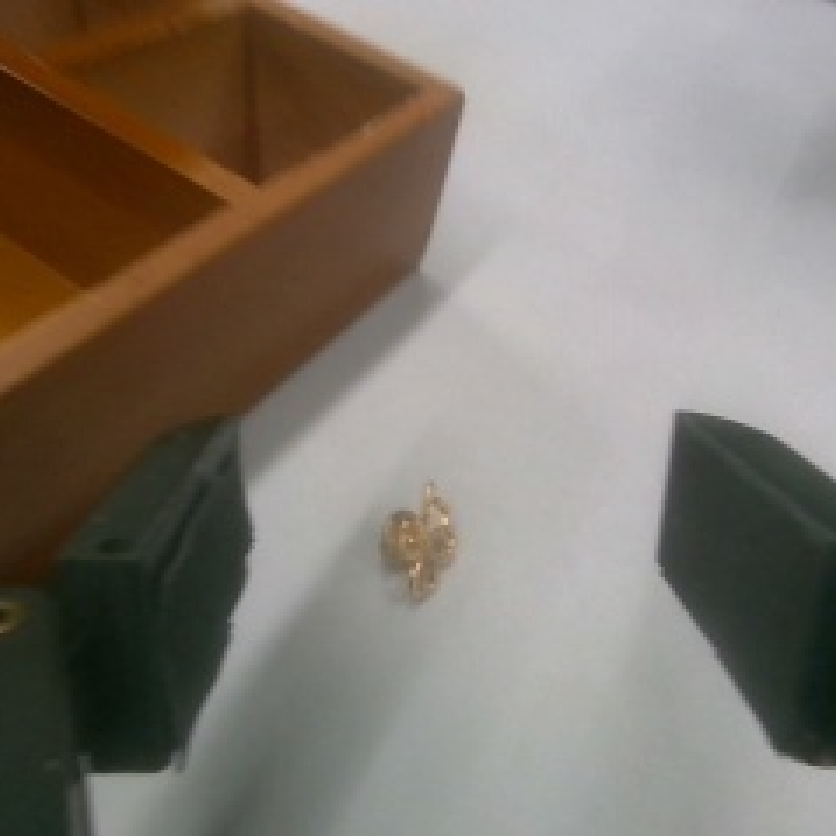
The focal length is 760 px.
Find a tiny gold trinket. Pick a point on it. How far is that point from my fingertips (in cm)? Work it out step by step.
Where the fingertips would meet: pixel (450, 463), depth: about 11.2 cm
Tiny gold trinket: pixel (421, 540), depth: about 14.7 cm
Forward = object depth - fingertip depth = 14.7 - 11.2 = 3.5 cm
Right of the fingertips: about -0.2 cm
Down from the fingertips: about 1.7 cm
Straight-line distance = sqrt(forward^2 + right^2 + down^2) = sqrt(3.5^2 + (-0.2)^2 + 1.7^2) = 3.9 cm
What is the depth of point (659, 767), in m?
0.131
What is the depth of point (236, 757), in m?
0.121
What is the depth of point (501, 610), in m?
0.146
